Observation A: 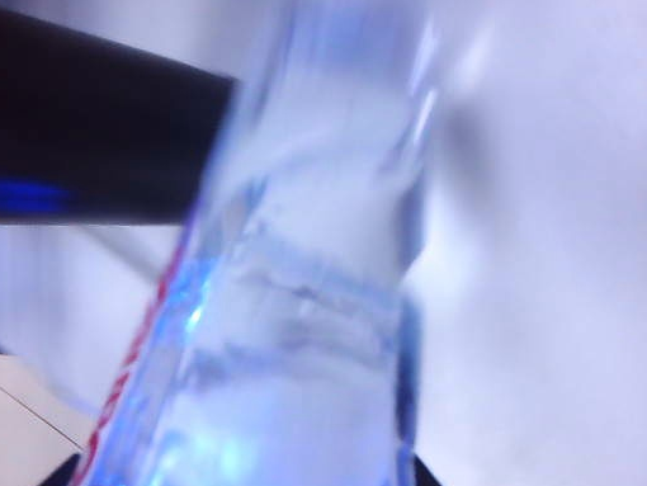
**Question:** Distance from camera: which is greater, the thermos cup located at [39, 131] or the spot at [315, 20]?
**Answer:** the spot at [315, 20]

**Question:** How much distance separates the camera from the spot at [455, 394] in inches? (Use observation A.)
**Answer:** 8.2 inches

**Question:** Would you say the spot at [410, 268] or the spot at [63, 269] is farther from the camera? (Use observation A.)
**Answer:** the spot at [63, 269]

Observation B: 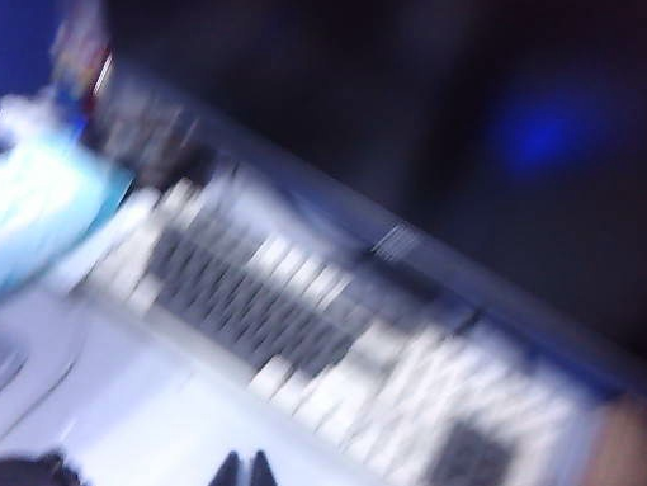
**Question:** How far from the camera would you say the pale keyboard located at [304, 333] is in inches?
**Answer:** 21.2 inches

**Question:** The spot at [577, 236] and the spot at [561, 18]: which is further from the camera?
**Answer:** the spot at [577, 236]

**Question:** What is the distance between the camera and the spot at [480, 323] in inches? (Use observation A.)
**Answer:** 7.9 inches

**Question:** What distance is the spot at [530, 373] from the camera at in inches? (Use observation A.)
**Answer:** 7.6 inches

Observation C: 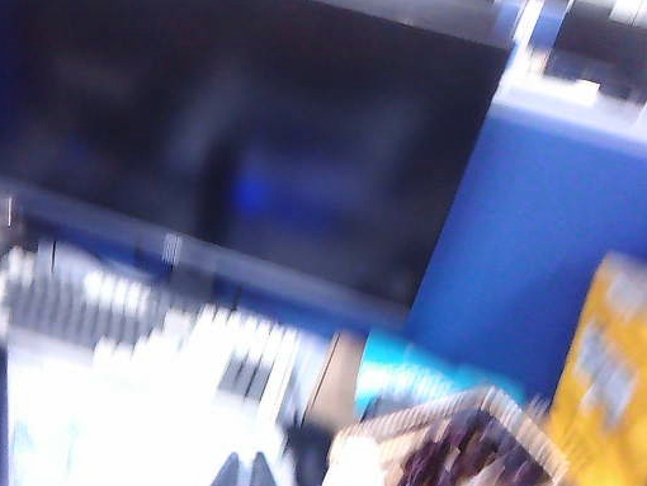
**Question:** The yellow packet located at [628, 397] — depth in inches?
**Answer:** 24.9 inches

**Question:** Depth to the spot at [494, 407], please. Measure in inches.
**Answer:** 26.7 inches

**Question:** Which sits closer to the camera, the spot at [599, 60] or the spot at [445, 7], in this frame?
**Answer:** the spot at [445, 7]

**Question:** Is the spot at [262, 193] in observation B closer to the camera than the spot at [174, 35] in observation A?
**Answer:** no

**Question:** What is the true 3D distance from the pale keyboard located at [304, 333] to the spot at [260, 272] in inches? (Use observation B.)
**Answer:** 3.0 inches

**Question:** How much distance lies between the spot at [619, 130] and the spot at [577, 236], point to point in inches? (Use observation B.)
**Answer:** 3.0 inches

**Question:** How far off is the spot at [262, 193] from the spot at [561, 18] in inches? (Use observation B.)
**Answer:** 18.0 inches

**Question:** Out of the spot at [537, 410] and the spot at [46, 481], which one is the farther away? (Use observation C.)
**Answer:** the spot at [537, 410]

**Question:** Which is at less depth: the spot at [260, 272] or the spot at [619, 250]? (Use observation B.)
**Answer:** the spot at [619, 250]

